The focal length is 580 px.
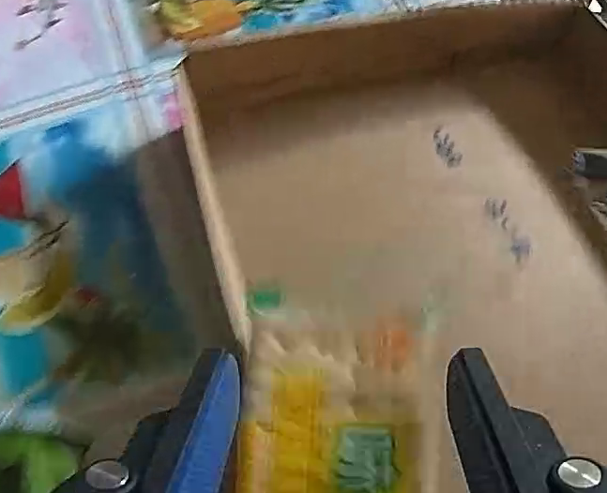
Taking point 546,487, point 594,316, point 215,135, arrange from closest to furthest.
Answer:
point 546,487, point 594,316, point 215,135

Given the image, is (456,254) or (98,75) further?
(98,75)

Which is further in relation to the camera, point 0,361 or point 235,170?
point 235,170

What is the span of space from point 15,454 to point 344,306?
0.404 feet

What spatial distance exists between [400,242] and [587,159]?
0.307 feet

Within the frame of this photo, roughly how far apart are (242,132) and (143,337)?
0.316 ft

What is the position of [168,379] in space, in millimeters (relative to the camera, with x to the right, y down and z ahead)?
(-47, 46, 195)

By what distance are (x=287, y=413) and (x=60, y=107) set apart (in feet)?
0.666

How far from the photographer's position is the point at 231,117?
0.802 feet

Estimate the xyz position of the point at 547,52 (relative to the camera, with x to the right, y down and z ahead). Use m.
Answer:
(0.128, -0.102, 0.273)

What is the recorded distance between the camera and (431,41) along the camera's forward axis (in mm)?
249

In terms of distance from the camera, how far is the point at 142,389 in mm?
192

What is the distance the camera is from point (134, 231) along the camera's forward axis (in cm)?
22.1

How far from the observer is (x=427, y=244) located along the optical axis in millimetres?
220

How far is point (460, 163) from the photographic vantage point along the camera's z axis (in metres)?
0.240

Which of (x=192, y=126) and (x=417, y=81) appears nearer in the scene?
(x=192, y=126)

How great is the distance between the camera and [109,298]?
207 mm

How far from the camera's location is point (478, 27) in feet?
0.821

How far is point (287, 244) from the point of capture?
0.218m

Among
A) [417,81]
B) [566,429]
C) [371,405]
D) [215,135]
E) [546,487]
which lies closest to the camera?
[546,487]

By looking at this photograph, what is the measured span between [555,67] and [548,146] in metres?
0.059

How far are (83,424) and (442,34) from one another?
0.222m

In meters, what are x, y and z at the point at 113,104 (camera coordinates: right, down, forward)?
(-0.089, -0.064, 0.251)
